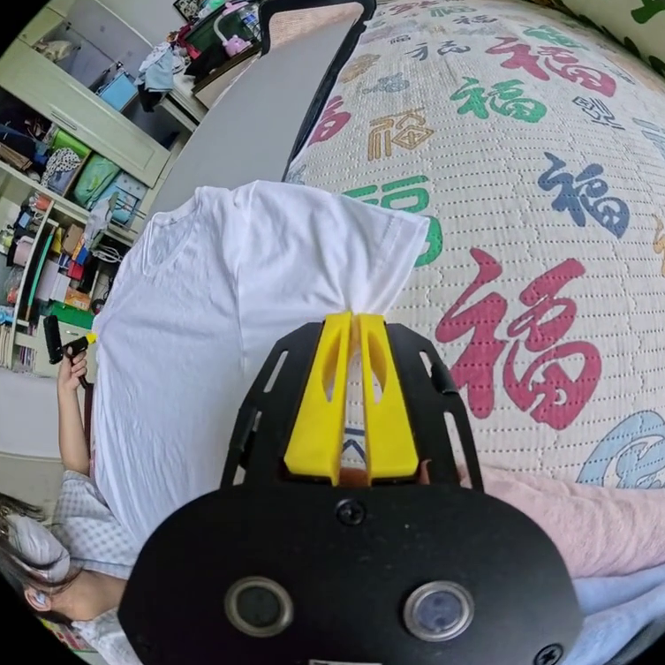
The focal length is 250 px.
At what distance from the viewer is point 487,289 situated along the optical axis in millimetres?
158

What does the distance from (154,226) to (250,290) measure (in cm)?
40.1

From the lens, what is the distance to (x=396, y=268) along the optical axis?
19.2 cm

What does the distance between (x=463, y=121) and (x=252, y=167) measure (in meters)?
0.305

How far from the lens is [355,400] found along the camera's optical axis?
7.25 inches

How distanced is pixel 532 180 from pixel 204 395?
0.396 meters

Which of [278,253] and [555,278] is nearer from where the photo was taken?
[555,278]

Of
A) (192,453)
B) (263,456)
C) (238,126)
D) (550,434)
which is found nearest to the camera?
(263,456)

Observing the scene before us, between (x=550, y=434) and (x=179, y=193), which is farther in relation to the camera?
(x=179, y=193)

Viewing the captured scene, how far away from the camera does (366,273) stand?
20.4cm

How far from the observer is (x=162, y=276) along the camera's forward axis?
375mm

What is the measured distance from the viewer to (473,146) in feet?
0.585

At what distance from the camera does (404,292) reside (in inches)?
7.43

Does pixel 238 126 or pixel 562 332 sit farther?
pixel 238 126

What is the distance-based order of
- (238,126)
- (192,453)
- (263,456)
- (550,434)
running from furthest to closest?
(238,126) > (192,453) > (550,434) > (263,456)

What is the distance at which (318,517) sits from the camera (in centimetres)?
4.5

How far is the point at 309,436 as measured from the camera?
0.069m

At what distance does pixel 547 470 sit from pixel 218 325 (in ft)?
1.106

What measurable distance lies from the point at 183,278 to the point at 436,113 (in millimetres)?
403

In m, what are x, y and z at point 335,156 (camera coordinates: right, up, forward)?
(-0.001, 0.214, 0.261)

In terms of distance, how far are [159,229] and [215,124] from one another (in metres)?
0.367

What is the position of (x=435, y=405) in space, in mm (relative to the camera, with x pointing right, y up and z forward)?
(32, -23, 73)

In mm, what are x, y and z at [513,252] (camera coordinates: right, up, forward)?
(136, 61, 152)
